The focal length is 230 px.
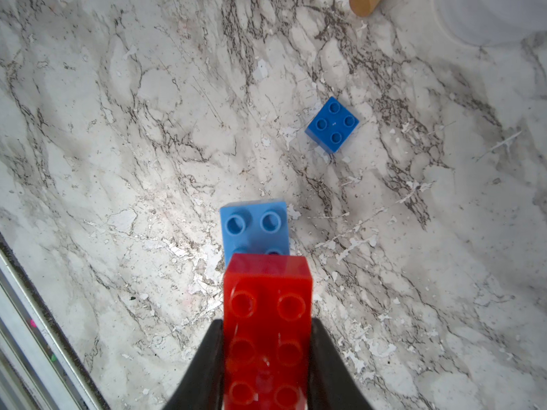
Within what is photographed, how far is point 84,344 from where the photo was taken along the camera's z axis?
234 mm

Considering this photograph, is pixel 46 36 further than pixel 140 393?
No

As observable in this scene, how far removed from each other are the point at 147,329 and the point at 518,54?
1.391 ft

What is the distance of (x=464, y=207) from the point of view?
22.7 centimetres

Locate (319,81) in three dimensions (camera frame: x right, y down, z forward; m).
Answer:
(0.041, -0.105, 0.211)

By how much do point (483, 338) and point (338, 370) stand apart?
26.6 centimetres

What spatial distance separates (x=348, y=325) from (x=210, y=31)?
11.54 inches

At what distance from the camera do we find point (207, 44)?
205 millimetres

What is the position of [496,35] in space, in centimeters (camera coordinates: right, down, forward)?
(16.9, -12.0, 18.4)

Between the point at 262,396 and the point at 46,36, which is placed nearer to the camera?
the point at 262,396

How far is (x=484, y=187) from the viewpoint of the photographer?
0.225 meters

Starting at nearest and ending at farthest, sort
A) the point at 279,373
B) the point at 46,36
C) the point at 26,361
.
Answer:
the point at 279,373 < the point at 46,36 < the point at 26,361

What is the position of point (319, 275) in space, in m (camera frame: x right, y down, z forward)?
(0.044, 0.064, 0.231)

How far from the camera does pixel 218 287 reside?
230mm

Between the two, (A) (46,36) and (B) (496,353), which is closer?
(A) (46,36)

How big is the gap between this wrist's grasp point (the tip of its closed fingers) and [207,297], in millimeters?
154

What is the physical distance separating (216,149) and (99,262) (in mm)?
162

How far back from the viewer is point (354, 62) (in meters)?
0.211

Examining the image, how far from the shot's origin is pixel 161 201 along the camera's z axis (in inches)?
8.62

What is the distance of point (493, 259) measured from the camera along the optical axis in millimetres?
233

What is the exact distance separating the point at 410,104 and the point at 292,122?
107 mm

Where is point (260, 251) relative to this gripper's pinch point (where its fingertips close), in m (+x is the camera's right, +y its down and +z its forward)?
(-0.001, -0.031, 0.008)

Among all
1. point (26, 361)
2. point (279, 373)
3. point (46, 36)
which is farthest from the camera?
point (26, 361)

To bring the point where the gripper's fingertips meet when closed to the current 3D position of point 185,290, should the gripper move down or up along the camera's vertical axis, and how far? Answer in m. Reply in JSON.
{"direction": "down", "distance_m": 0.031}

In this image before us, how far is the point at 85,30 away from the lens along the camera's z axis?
0.657 ft

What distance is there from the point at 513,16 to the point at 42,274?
443 millimetres

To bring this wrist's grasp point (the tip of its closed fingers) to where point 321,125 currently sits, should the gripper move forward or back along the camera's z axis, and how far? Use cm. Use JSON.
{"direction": "forward", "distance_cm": 10.1}
